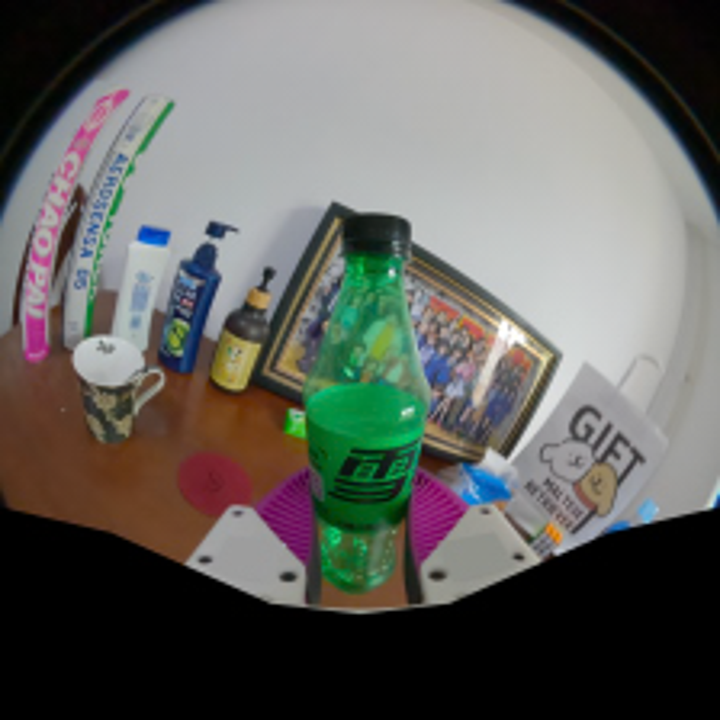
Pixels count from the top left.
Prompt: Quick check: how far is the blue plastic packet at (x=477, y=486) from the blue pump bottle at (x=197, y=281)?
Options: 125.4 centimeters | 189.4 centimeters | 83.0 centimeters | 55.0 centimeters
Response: 55.0 centimeters

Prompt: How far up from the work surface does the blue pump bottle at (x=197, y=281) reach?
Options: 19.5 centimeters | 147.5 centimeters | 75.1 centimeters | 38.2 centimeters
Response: 19.5 centimeters

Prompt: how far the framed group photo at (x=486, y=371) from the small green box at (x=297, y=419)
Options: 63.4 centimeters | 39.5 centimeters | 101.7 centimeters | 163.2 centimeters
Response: 39.5 centimeters

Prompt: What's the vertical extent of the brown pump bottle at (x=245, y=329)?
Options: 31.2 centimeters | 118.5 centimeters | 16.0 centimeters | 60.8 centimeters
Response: 16.0 centimeters

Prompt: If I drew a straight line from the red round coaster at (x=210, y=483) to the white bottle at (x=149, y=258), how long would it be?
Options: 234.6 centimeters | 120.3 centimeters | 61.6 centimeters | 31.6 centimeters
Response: 31.6 centimeters

